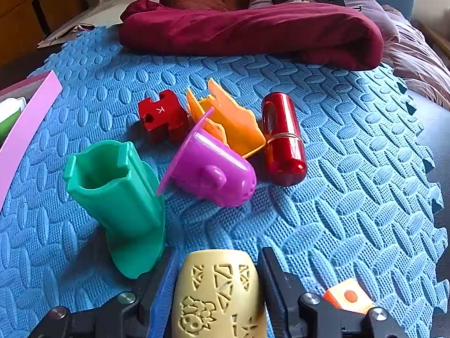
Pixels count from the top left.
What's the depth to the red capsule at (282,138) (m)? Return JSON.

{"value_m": 0.139}

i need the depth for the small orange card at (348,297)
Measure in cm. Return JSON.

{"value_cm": 9.3}

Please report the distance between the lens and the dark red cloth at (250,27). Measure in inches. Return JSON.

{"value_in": 8.0}

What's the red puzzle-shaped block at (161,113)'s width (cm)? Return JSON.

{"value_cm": 3.2}

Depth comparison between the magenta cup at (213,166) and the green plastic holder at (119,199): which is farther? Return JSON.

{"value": "magenta cup"}

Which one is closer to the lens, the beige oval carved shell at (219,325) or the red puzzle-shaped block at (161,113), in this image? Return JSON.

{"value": "beige oval carved shell"}

